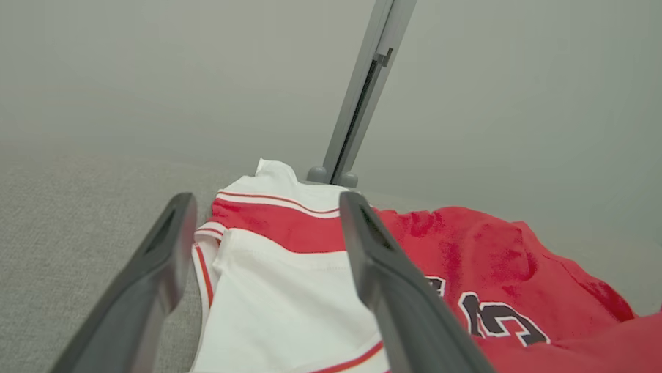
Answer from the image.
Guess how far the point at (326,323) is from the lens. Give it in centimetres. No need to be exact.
22 cm
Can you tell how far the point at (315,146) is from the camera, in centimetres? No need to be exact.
75 cm
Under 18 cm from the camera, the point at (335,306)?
no
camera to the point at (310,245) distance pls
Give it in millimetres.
295 mm
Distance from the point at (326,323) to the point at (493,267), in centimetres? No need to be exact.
18 cm
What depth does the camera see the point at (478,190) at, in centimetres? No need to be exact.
88 cm
